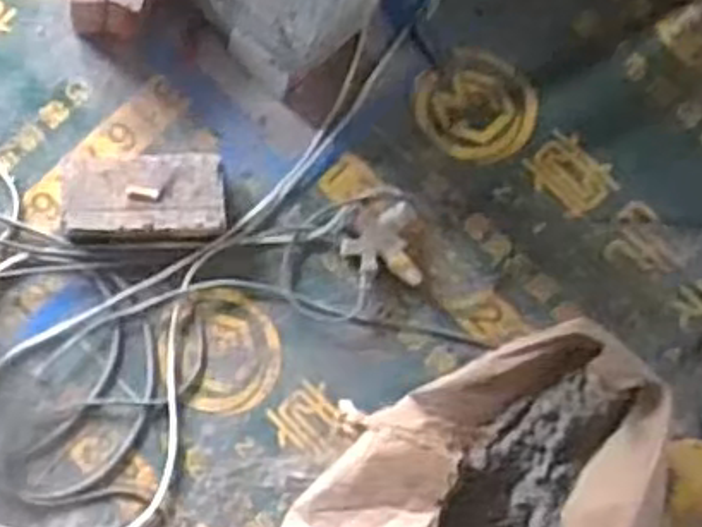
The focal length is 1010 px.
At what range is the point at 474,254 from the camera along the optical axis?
4.661 ft

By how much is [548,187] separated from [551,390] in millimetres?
369

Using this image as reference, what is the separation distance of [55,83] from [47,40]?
0.206ft

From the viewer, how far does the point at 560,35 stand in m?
1.478

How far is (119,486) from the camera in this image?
126.4 cm

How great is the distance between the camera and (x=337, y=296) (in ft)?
4.410

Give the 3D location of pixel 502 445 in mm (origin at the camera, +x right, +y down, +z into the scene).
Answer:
(151, 196, 1166)

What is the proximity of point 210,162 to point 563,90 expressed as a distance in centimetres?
50.9

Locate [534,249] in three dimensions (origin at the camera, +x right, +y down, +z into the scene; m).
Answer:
(0.226, -0.018, 1.441)

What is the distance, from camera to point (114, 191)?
1.279m

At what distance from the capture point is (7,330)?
1.262m

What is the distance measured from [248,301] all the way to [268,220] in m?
0.110

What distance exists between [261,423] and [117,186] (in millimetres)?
360

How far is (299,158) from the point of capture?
1.380 meters

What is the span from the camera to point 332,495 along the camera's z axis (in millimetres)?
1182

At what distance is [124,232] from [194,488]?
0.343 metres

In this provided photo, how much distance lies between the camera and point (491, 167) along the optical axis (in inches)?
56.40

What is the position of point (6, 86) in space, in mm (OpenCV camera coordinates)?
(-469, -244, 1325)
